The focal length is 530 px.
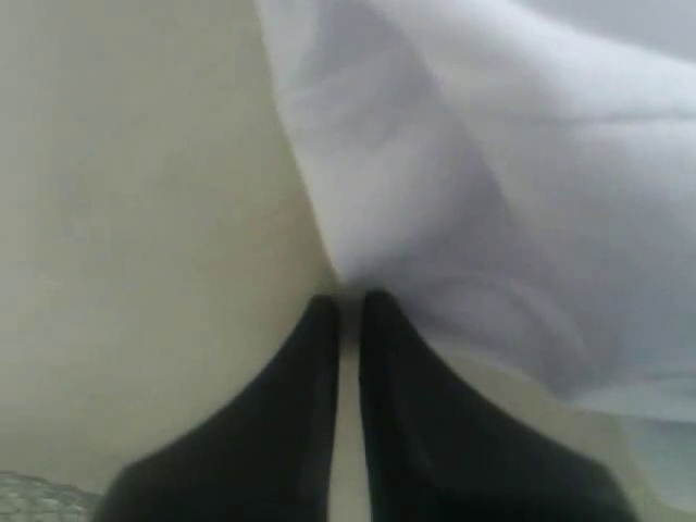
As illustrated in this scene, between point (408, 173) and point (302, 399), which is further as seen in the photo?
point (408, 173)

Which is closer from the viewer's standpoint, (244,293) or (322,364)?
(322,364)

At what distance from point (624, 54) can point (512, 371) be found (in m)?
0.074

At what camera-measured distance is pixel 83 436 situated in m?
0.146

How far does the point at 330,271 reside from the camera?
4.95 inches

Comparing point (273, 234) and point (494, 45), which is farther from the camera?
point (273, 234)

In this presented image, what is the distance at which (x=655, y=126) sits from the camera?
0.102m

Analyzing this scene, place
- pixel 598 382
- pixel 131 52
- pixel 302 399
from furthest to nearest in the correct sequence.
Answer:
pixel 598 382, pixel 131 52, pixel 302 399

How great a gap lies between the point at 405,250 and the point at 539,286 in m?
0.032

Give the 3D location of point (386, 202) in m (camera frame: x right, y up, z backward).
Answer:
(0.009, 0.007, -0.118)

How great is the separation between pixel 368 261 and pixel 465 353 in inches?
1.31

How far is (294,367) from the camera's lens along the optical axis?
90 mm

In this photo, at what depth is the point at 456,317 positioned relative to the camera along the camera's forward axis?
12.7 centimetres

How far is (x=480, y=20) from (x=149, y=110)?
66 mm

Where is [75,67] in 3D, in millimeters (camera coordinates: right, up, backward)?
(-53, 33, -106)

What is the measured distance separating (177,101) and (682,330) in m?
0.117

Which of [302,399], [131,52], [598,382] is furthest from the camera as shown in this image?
[598,382]

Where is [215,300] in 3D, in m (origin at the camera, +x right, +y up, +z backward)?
(-0.031, -0.015, -0.129)

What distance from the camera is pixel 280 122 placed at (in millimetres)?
110

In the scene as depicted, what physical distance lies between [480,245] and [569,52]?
0.044m

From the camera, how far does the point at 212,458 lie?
0.200 ft

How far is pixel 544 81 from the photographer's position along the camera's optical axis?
0.099 meters

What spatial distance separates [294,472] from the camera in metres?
0.058
